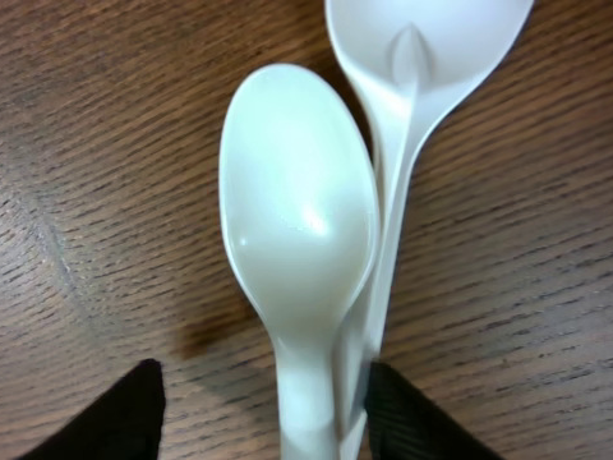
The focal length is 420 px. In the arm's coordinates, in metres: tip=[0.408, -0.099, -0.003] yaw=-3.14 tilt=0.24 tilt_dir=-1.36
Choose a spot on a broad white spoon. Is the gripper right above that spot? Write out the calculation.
Broad white spoon: at (298, 187)
Going straight down, the gripper lands at: (265, 363)
Gap right in the image ≈ 0.006 m
Gap up in the image ≈ 0.044 m
Image right, in the arm's axes = (cos(yaw), sin(yaw)) = (cos(-3.14), sin(-3.14)) = (-1.000, -0.002)
Image up, in the arm's axes = (-sin(yaw), cos(yaw)) = (0.002, -1.000)
Move = gap right × image right + gap up × image up = 0.006 × (-1.000, -0.002) + 0.044 × (0.002, -1.000) = (-0.006, -0.044) m
Target = tip + move = (0.408, -0.099) + (-0.006, -0.044) = (0.402, -0.143) m
Length of the move = √((-0.006)² + (-0.044)²) = 0.044 m
Lined up (within 0.02 m)? 0.044 ≥ 0.02, so no
